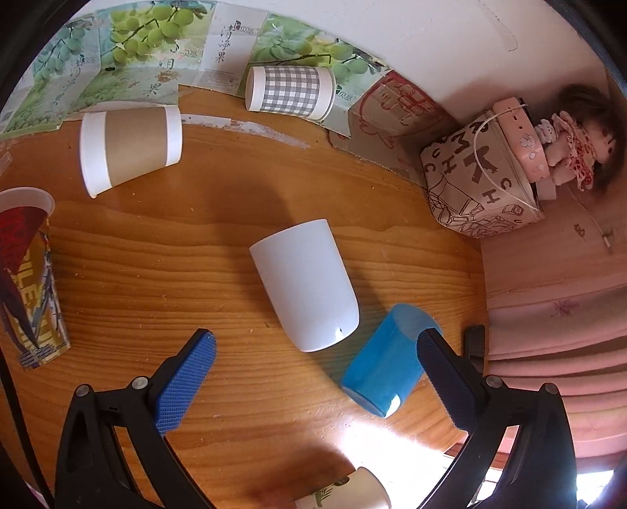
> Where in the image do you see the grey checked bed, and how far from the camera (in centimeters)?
Can't see any grey checked bed
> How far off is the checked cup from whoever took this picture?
19.4 centimetres
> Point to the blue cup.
(385, 362)
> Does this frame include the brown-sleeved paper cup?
Yes
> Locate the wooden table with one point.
(156, 266)
